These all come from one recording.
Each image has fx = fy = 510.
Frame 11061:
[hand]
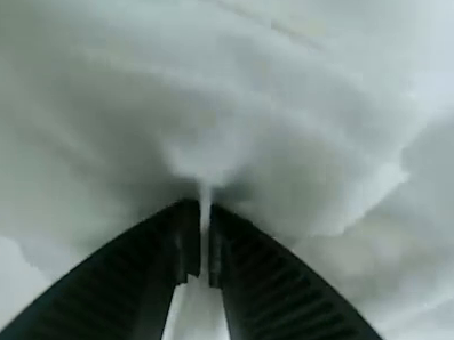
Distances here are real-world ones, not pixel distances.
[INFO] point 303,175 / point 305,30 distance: 4 centimeters.
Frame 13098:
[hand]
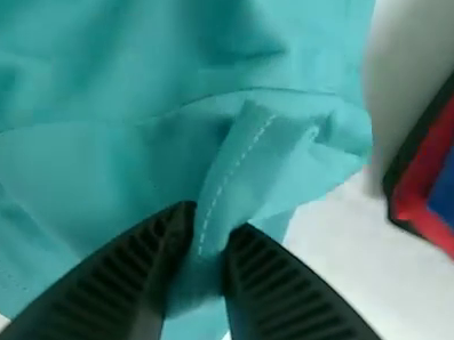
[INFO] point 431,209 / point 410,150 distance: 4 centimeters.
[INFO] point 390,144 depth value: 21 centimeters.
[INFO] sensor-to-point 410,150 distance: 21 centimeters.
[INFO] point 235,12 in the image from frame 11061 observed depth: 10 centimeters.
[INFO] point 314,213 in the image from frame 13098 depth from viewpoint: 22 centimeters.
